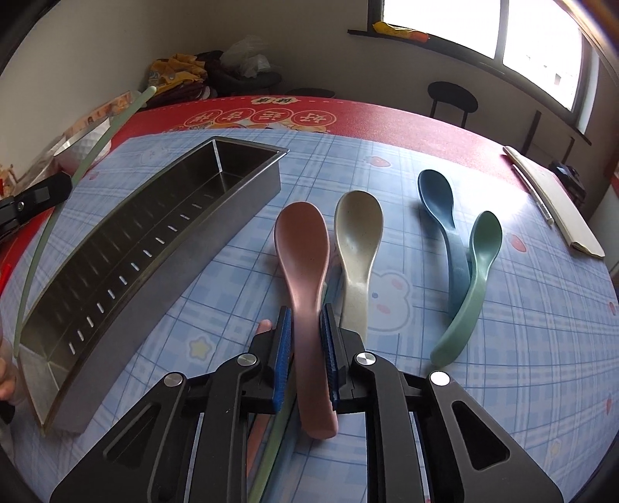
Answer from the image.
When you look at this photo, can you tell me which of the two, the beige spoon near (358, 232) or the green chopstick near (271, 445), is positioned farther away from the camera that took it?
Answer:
beige spoon
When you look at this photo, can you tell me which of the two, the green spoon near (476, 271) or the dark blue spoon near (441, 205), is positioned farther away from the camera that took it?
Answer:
dark blue spoon
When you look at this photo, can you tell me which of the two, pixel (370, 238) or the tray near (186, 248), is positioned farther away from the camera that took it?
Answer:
pixel (370, 238)
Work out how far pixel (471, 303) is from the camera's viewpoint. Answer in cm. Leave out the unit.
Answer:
11.9
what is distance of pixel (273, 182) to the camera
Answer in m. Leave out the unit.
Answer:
0.192
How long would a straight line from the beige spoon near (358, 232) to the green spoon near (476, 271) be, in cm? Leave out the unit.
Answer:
9.0
